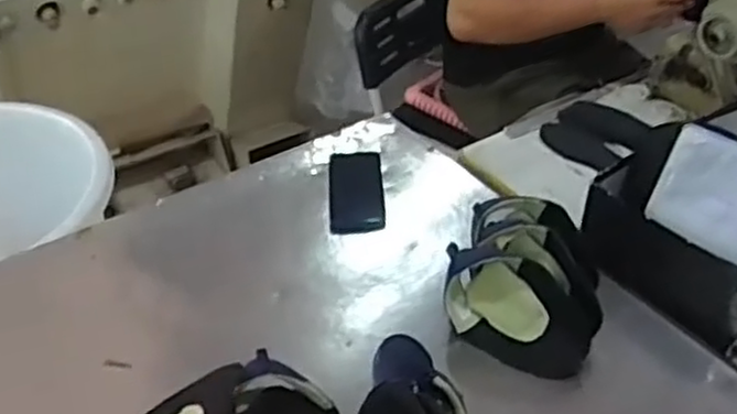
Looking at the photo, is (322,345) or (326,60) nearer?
(322,345)

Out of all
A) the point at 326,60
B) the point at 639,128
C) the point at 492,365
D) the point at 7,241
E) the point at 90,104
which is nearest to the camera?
the point at 492,365

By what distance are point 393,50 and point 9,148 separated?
2.838ft

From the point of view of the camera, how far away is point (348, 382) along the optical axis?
2.984 ft

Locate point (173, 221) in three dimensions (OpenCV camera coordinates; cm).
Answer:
(-27.9, 2.1, 113.2)

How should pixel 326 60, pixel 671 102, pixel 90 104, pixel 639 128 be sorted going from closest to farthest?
pixel 639 128 < pixel 671 102 < pixel 90 104 < pixel 326 60

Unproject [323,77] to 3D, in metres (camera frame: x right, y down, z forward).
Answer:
(-0.138, -0.396, 2.423)

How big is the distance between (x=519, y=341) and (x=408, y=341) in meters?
0.13

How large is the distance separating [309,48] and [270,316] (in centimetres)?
144.7

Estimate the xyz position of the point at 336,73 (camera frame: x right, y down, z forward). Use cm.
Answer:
(-9.6, -40.2, 238.0)

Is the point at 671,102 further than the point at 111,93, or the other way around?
the point at 111,93

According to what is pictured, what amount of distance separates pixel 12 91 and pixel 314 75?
0.91 m

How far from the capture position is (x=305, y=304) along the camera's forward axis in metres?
1.03

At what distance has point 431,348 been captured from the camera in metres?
0.92

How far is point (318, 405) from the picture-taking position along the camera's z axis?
0.82 meters

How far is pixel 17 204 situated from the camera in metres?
1.51

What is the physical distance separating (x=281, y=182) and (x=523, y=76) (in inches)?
28.91

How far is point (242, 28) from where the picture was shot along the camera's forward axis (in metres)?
2.04

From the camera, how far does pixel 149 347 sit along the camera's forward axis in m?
0.97

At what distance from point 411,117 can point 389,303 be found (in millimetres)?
926

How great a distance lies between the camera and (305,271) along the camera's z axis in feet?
3.53

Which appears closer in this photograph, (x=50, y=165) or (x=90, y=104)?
(x=50, y=165)

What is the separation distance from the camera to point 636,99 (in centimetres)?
135.3
